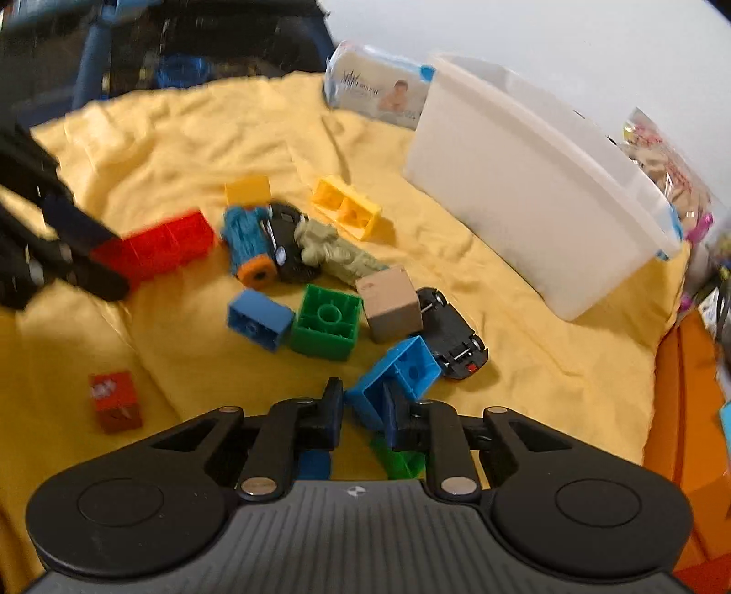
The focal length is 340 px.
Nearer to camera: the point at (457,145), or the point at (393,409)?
The point at (393,409)
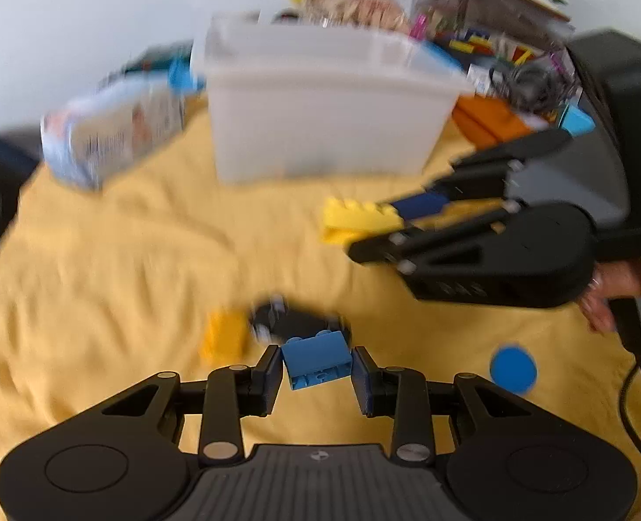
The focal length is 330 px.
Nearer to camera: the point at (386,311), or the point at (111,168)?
The point at (386,311)
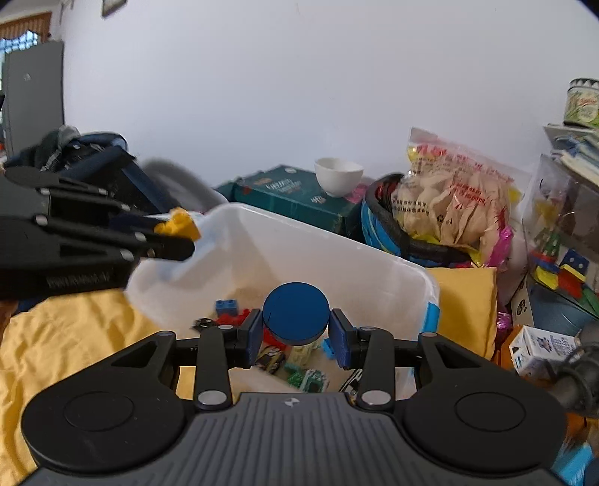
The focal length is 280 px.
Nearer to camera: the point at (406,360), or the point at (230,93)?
The point at (406,360)
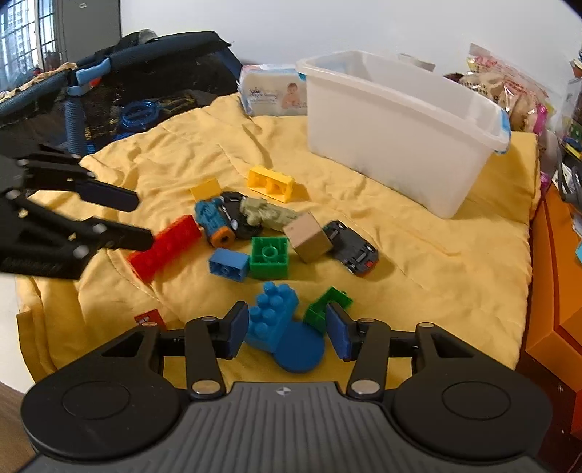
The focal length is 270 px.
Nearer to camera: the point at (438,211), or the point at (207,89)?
The point at (438,211)
